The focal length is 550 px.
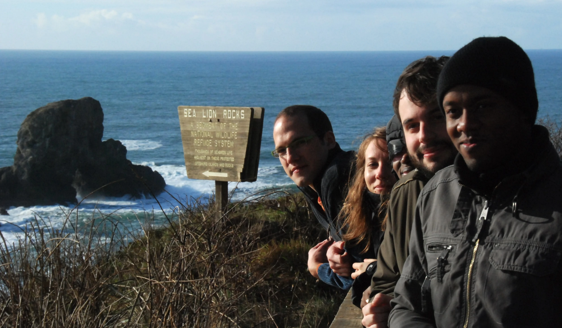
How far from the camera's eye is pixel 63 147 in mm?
34094

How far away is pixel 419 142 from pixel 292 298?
330cm

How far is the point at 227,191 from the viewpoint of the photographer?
21.9ft

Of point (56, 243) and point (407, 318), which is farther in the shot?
point (56, 243)

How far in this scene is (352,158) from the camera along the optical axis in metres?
3.26

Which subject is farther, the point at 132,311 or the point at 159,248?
the point at 159,248

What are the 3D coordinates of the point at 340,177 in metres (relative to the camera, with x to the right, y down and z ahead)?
(0.34, 0.08, 3.16)

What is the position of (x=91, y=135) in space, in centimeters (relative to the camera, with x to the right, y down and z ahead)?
(-1203, -182, 3503)

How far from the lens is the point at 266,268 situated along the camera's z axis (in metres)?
5.42

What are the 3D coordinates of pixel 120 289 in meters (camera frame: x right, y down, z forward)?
(-1.34, 1.05, 4.62)

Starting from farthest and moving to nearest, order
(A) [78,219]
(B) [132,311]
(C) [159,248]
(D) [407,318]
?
(A) [78,219], (C) [159,248], (B) [132,311], (D) [407,318]

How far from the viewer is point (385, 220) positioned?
8.23 feet

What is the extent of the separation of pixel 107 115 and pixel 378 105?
120 feet

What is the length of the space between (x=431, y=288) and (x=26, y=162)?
35101 millimetres

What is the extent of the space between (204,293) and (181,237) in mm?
716

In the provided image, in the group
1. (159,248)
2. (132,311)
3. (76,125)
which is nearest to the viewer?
(132,311)

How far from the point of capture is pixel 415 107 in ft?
6.93

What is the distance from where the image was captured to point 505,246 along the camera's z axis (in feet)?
4.84

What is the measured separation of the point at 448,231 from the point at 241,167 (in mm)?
4648

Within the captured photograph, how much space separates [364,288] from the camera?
2.59m

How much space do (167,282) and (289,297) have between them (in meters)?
2.37

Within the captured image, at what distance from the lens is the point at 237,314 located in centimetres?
374
